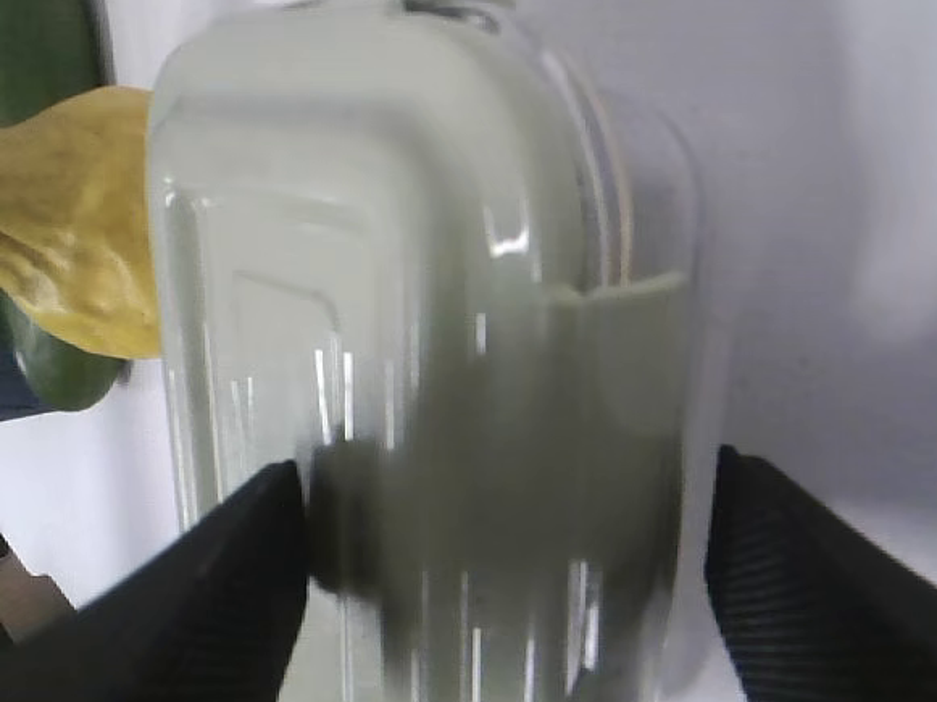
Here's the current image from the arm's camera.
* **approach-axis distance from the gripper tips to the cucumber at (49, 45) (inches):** 8.1
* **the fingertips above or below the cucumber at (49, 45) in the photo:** below
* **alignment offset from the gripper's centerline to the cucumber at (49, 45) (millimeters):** left by 159 / up by 54
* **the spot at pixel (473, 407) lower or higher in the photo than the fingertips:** higher
